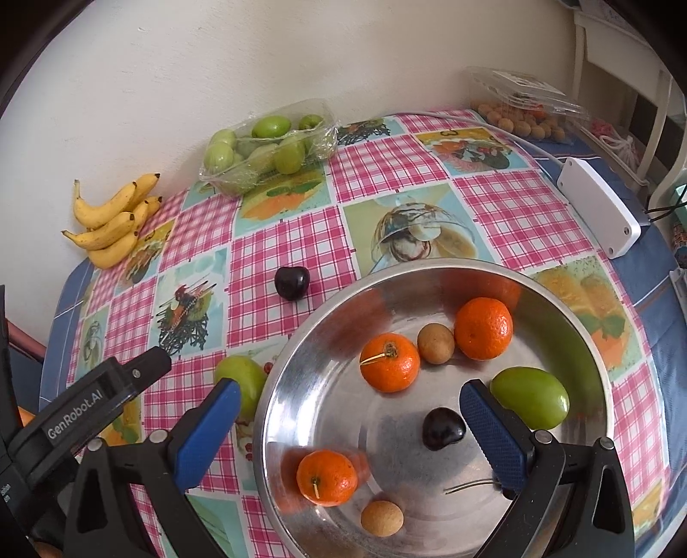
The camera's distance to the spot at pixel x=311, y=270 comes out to 9 inches.
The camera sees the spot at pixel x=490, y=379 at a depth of 6 inches.
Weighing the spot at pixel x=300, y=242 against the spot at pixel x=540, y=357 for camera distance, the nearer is the spot at pixel x=540, y=357.
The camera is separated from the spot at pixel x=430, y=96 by 12 inches.
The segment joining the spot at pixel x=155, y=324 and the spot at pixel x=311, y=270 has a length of 8 inches.
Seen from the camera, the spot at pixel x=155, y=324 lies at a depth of 10 inches.
